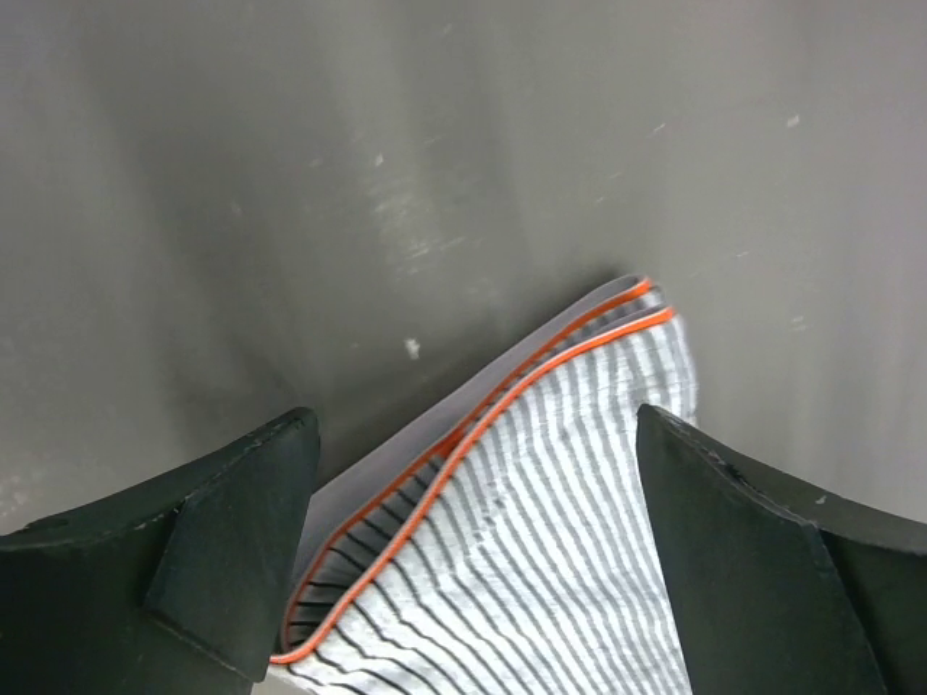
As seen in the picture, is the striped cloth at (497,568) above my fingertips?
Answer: no
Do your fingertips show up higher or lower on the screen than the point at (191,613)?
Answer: higher
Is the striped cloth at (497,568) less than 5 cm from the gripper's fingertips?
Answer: no
